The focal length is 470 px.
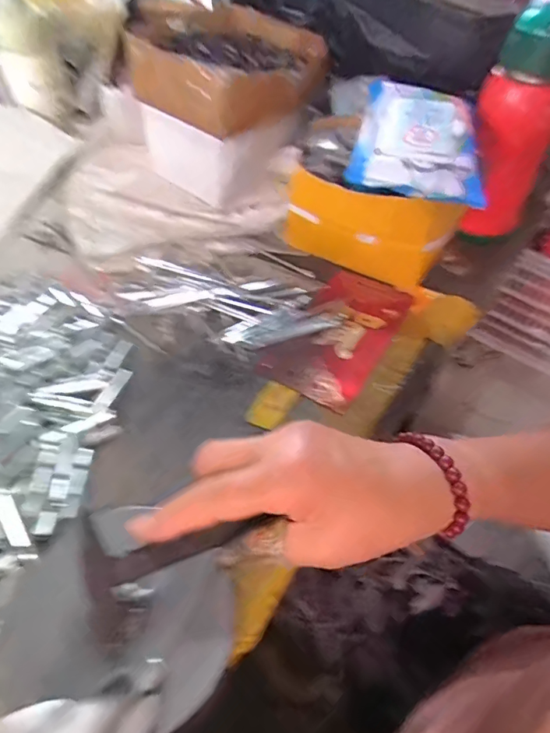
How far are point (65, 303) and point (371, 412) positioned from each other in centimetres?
29.5

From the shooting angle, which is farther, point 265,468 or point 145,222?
point 145,222

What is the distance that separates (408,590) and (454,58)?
1.708 feet

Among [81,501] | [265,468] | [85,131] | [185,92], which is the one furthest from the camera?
[85,131]

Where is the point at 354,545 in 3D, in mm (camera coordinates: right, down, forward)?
(42, 96, 250)

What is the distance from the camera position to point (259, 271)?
19.32 inches

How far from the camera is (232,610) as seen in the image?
11.21 inches

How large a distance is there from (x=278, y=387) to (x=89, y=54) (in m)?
0.56

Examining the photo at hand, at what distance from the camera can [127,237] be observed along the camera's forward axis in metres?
0.51

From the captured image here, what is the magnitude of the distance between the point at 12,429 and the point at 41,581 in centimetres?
10.8

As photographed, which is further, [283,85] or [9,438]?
[283,85]

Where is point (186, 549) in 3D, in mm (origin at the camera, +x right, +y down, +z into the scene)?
(-48, 101, 257)

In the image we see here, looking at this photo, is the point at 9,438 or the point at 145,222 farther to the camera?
the point at 145,222

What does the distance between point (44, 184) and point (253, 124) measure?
25.7cm

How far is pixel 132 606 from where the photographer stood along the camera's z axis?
0.900 feet

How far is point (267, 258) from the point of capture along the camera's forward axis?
499 mm

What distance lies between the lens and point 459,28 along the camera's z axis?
0.45 meters

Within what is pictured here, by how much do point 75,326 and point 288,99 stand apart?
30.0 centimetres

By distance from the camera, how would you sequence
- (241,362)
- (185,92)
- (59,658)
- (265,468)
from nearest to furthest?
1. (265,468)
2. (59,658)
3. (241,362)
4. (185,92)

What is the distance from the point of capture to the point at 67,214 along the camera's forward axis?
52.0 centimetres

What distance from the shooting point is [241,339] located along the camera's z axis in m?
0.43

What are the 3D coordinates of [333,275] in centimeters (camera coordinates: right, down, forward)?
(6.1, -9.5, 48.6)

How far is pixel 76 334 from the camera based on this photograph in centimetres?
40.6
